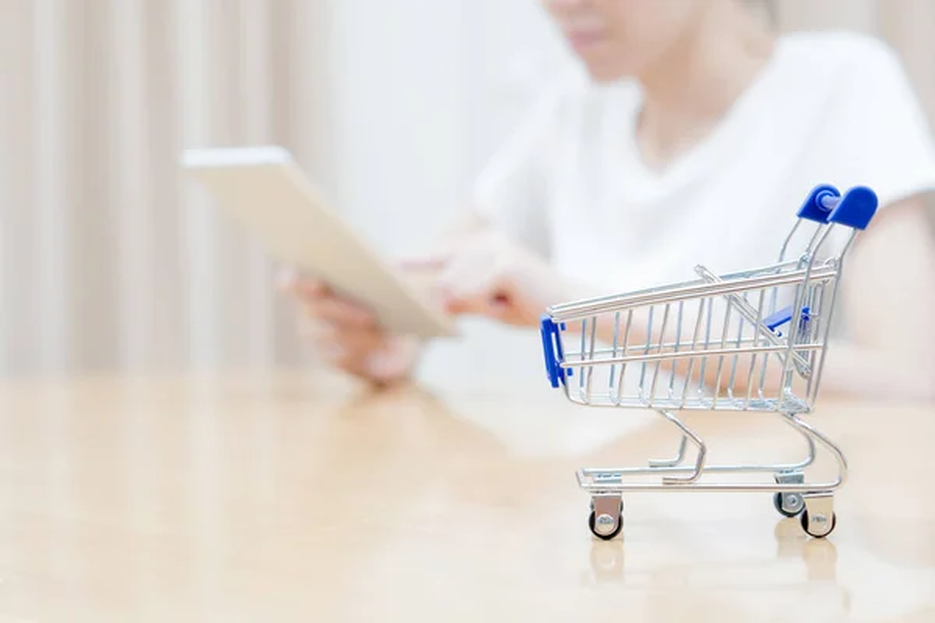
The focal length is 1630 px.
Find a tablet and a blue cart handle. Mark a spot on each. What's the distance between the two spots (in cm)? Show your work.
Tablet: at (312, 234), depth ≈ 101.7 cm
Blue cart handle: at (840, 206), depth ≈ 60.1 cm
Offset in the image plane ≈ 23.5 cm
Depth offset = 101.7 − 60.1 = 41.6 cm
Total distance = √(offset in the image plane² + depth offset²) = √(23.5² + 41.6²) = 47.8 cm
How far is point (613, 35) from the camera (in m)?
1.111
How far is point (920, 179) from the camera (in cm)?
103.2
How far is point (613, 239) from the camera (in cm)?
122.1
